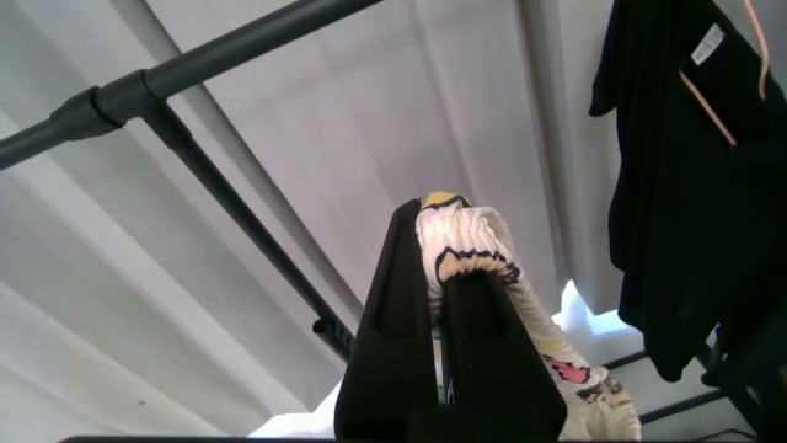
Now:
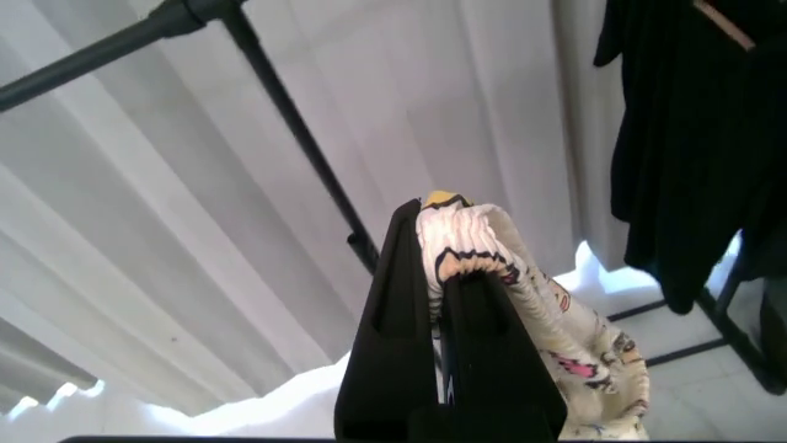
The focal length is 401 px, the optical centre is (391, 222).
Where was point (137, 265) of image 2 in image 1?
[96, 328]
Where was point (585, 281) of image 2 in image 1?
[572, 321]
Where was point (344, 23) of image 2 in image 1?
[309, 80]
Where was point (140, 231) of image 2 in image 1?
[98, 294]
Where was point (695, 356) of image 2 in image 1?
[691, 406]
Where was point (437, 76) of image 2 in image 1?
[410, 130]
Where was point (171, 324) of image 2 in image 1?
[137, 385]
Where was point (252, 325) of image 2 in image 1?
[226, 381]
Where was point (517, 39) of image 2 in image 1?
[492, 91]
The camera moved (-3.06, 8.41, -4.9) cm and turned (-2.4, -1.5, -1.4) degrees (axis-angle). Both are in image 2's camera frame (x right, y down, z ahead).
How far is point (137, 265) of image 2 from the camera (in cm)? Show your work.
Match in image 1: (96, 328)
Lens distortion: small
Corrected for the turn = (96, 328) rotated by (2.4, 1.5, 1.4) degrees = (112, 302)
Disparity in y = 302 - 265 = 37 px
Pixels from centre = 302 - 222 = 80 px
Depth = (focal length · move down - pixels from centre · move ahead) / disparity = (401 · 8.41 - 80 · (-4.9)) / 37 = (3372.41 - (-392)) / 37 = 3764.41 / 37 = 101.7 cm
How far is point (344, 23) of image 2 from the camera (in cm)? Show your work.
Match in image 1: (309, 80)
Lens distortion: small
Corrected for the turn = (309, 80) rotated by (2.4, 1.5, 1.4) degrees = (322, 60)
Disparity in y = 60 - 23 = 37 px
Pixels from centre = 60 - 222 = -162 px
Depth = (focal length · move down - pixels from centre · move ahead) / disparity = (401 · 8.41 - (-162) · (-4.9)) / 37 = (3372.41 - 793.8) / 37 = 2578.61 / 37 = 69.7 cm
